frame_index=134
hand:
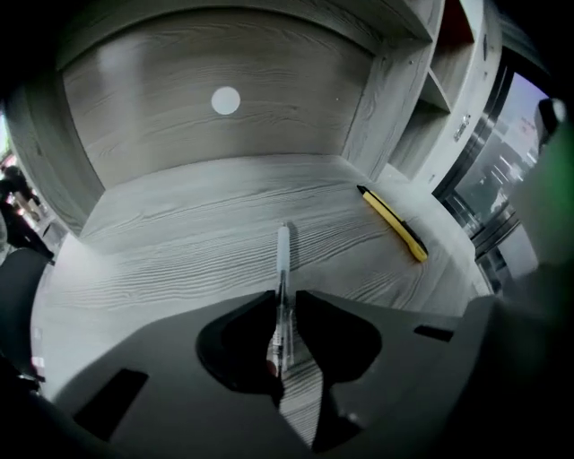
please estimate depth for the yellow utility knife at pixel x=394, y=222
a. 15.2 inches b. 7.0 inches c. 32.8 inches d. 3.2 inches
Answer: b
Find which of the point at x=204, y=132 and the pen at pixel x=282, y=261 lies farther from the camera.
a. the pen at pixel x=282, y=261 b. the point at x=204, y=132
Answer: b
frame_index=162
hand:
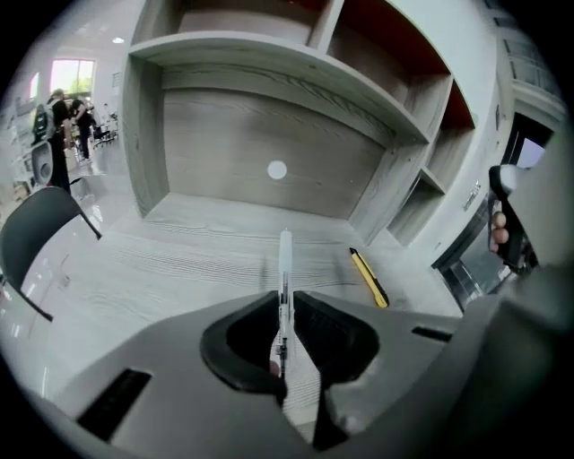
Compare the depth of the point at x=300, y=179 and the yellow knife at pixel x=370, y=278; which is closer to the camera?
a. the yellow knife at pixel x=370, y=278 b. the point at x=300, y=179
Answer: a
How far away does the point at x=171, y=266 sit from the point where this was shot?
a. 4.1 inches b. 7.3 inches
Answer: b
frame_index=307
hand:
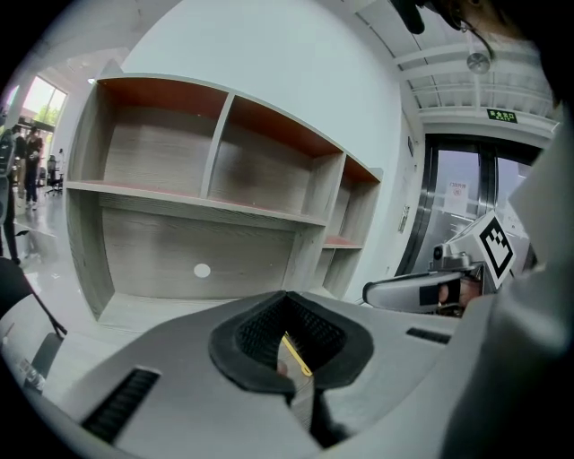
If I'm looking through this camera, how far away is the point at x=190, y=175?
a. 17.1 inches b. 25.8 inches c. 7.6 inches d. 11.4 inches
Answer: d
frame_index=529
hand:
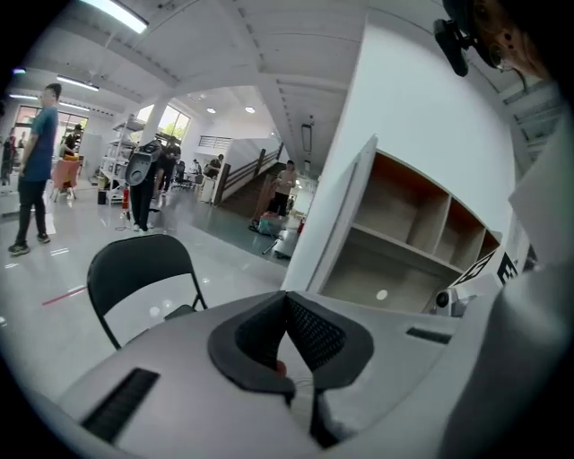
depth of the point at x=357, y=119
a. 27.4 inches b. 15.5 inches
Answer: b
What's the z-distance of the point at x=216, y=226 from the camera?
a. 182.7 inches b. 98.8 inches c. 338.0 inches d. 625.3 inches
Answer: b
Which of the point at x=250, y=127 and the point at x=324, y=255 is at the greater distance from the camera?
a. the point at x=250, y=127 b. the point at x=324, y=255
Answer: a
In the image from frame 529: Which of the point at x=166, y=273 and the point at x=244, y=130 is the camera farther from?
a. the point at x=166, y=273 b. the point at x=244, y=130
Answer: b
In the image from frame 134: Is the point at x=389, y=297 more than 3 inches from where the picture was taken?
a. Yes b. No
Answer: a
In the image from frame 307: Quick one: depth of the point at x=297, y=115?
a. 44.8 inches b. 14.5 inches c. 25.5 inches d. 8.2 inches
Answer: b
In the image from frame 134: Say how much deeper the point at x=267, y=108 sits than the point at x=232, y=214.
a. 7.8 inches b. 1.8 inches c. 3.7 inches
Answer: b
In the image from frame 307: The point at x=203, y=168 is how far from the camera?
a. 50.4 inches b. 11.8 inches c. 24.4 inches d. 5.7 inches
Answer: b
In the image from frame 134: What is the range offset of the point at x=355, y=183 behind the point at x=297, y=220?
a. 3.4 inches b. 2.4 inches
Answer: a
